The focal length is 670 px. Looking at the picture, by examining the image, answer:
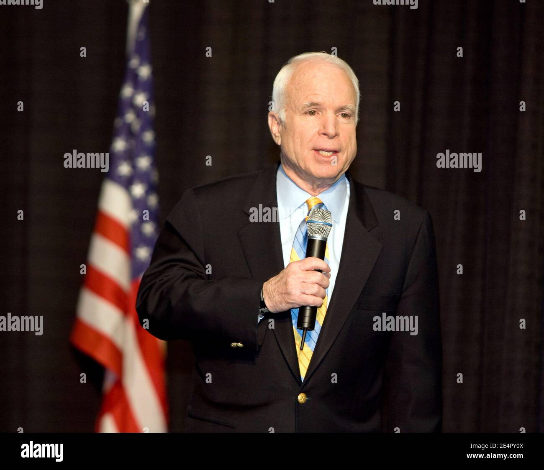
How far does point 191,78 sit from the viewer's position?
3414 millimetres

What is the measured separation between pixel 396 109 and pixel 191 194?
151 centimetres

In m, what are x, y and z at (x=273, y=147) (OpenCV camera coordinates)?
(0.01, -0.45, 3.47)

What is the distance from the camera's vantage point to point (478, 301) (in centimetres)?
345

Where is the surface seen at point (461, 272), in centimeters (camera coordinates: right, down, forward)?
(98, 19, 346)

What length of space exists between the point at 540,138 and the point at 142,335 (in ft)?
7.40

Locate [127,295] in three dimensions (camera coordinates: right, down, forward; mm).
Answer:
(-737, 305, 3406)

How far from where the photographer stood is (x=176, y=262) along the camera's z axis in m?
2.24

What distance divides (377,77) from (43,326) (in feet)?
6.99

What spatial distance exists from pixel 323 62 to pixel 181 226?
76 cm

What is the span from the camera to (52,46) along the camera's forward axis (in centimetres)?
343

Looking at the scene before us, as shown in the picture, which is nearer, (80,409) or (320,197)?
(320,197)

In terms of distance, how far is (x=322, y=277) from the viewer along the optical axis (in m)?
1.85

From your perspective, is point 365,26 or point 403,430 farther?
point 365,26

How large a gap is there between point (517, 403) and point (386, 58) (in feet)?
6.13

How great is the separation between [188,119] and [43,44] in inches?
32.9

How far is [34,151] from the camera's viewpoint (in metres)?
3.43

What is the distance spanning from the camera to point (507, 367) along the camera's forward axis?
340cm

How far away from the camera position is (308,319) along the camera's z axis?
1.89 metres

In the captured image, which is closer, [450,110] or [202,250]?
[202,250]

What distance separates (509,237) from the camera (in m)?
3.44
